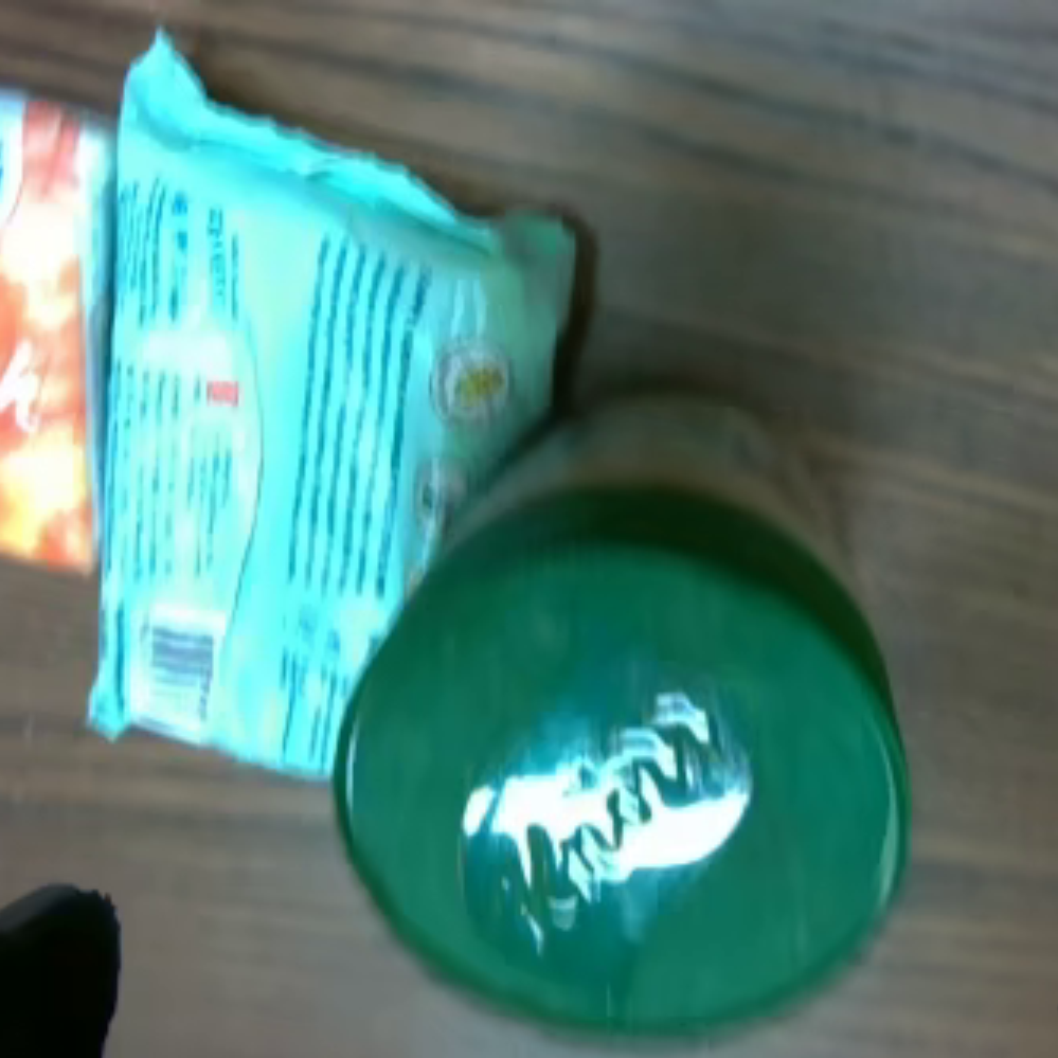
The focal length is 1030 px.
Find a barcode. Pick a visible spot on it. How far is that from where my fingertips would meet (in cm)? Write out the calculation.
Where the fingertips would meet: pixel (595, 946), depth ~ 9.5 cm
Barcode: pixel (173, 671), depth ~ 19.4 cm
Forward = object depth - fingertip depth = 19.4 - 9.5 = 9.9 cm
Right of the fingertips ~ -8.0 cm
Down from the fingertips ~ -1.5 cm
Total distance = sqrt(forward**2 + right**2 + down**2) = sqrt(9.9**2 + (-8.0)**2 + (-1.5)**2) = 12.8 cm
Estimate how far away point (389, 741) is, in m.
0.12
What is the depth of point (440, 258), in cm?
15.1
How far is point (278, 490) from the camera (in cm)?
17.3
